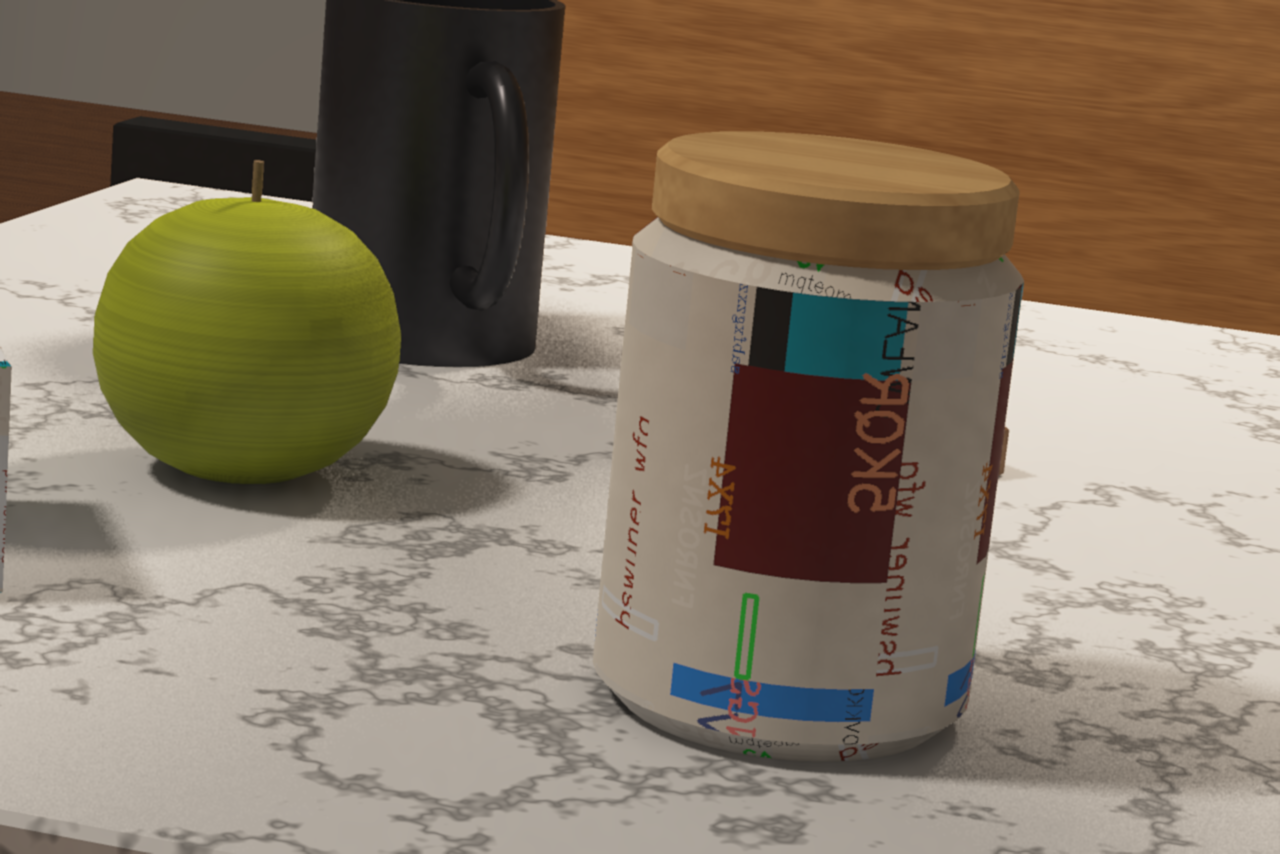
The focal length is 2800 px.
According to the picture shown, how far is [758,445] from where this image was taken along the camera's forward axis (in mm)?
540

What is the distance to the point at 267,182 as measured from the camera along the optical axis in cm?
364.2

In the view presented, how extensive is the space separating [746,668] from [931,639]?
38mm

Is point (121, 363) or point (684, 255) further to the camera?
point (121, 363)

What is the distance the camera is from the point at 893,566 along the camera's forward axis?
21.58 inches

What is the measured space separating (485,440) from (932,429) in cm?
25.6

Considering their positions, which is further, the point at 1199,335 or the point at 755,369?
the point at 1199,335

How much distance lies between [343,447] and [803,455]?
0.196 metres

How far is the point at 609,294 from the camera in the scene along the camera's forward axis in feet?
3.252

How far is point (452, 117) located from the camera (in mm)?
840

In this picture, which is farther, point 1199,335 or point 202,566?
point 1199,335

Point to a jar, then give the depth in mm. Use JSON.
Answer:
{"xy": [808, 443], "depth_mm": 538}

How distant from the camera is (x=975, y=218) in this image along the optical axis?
0.541m

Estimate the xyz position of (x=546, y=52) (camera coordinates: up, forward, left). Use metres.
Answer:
(0.114, 0.855, 0.029)

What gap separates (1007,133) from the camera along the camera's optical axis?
1338mm

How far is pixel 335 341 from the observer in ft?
2.249

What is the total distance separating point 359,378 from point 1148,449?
269 mm

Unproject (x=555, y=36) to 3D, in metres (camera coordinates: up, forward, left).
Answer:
(0.120, 0.859, 0.026)
